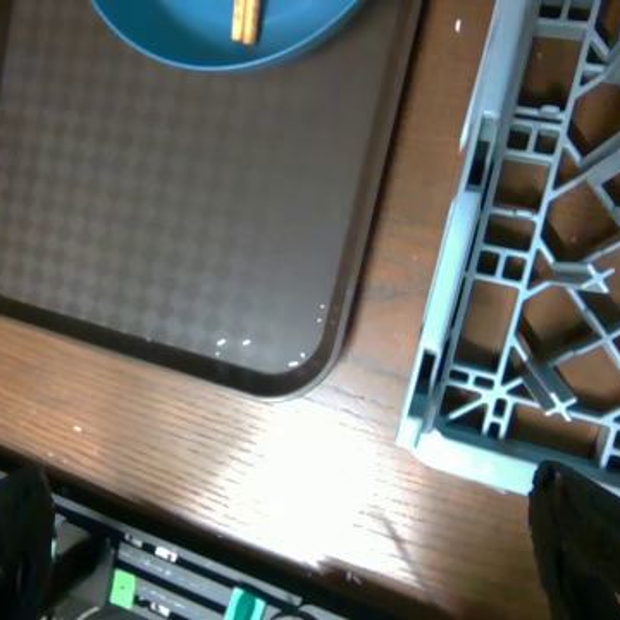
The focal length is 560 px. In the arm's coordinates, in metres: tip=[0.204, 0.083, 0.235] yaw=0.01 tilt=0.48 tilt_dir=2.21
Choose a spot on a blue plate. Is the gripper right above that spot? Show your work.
Blue plate: at (174, 28)
Spot straight below the gripper: (402, 348)
Offset right in the picture ≈ -0.141 m
Offset up in the picture ≈ 0.196 m
Picture right, in the arm's axes = (cos(yaw), sin(yaw)) = (cos(0.01), sin(0.01)) = (1.000, 0.010)
Picture up, in the arm's axes = (-sin(yaw), cos(yaw)) = (-0.010, 1.000)
Move = offset right · picture right + offset up · picture up = -0.141 · (1.000, 0.010) + 0.196 · (-0.010, 1.000) = (-0.143, 0.195) m
Target = tip + move = (0.204, 0.083) + (-0.143, 0.195) = (0.061, 0.278) m
Length of the move = √((-0.143)² + 0.195²) = 0.242 m
Lined up (within 0.02 m)? 0.242 ≥ 0.02, so no
